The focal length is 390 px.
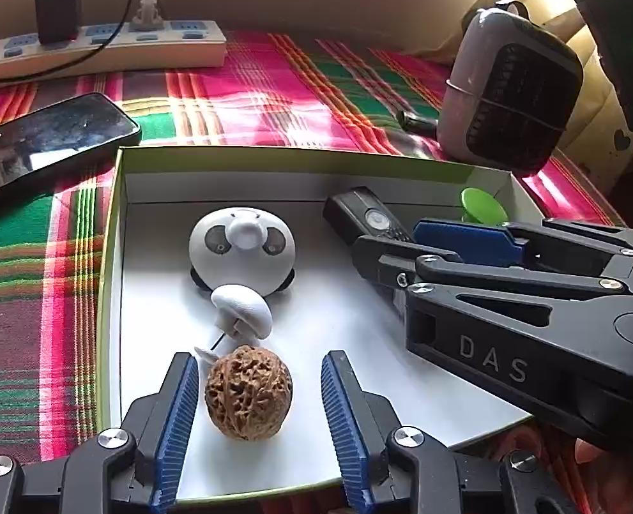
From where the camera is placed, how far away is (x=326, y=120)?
29.1 cm

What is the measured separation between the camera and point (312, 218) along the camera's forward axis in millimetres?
206

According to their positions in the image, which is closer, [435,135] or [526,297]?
[526,297]

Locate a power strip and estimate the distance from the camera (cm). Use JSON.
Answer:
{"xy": [162, 52], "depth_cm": 28.2}

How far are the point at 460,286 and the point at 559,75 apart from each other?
0.248 metres

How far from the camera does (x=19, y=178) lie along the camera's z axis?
0.161 metres

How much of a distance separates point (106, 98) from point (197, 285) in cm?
16.5

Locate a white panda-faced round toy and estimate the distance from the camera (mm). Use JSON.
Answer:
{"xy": [243, 244], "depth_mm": 157}

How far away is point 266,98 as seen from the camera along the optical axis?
28.7 cm

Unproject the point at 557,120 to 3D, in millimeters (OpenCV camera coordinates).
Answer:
(204, -111, 268)

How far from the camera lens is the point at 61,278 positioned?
0.145m

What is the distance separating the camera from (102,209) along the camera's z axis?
6.93 inches

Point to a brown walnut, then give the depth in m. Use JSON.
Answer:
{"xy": [249, 394], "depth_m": 0.112}

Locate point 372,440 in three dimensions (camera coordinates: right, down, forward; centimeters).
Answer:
(1.3, 3.9, 7.8)

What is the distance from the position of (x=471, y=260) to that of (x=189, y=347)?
124 mm

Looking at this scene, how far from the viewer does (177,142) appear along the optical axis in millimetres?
225

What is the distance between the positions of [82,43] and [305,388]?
1.054 ft

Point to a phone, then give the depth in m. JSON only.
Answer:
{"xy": [16, 161], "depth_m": 0.166}

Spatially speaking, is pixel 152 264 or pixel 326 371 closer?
pixel 326 371

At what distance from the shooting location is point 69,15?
9.39 inches

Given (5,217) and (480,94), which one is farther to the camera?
(480,94)
